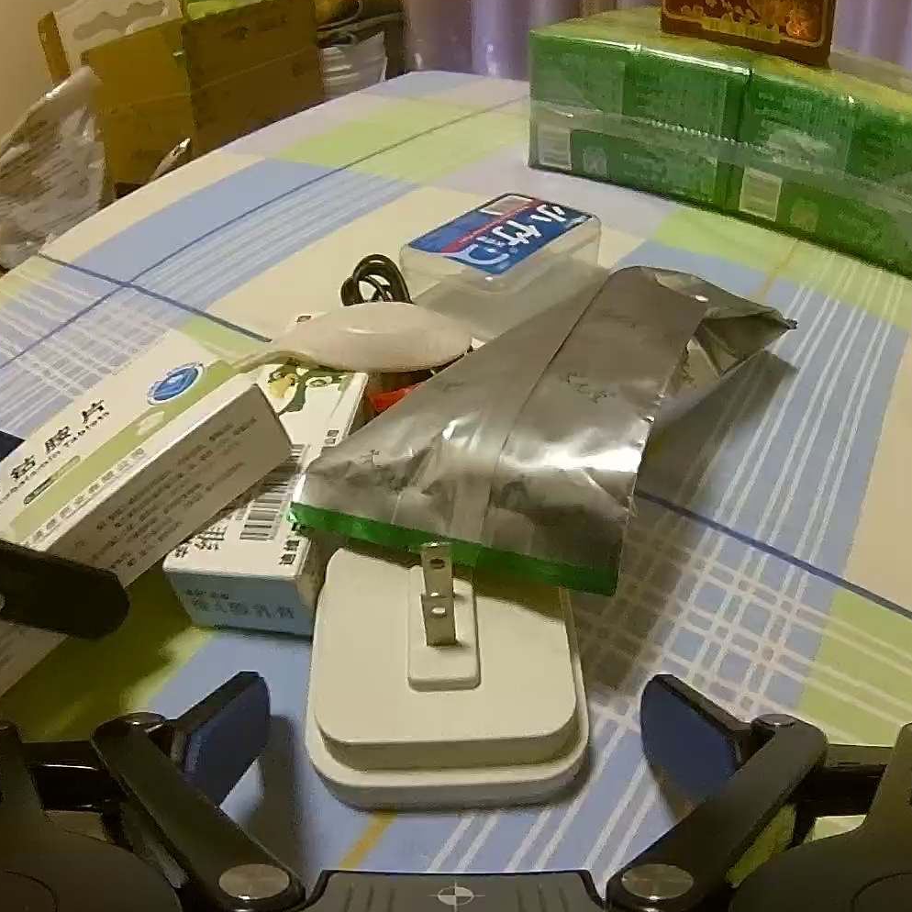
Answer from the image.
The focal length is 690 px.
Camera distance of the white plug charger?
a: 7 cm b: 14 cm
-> b
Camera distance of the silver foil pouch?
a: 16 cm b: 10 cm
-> a
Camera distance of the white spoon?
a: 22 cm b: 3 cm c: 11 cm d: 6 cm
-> a
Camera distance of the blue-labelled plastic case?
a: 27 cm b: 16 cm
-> a
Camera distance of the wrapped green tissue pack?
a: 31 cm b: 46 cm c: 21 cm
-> a
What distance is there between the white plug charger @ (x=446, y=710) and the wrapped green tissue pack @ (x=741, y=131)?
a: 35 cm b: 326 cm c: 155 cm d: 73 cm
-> a
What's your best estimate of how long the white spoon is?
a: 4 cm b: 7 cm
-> b
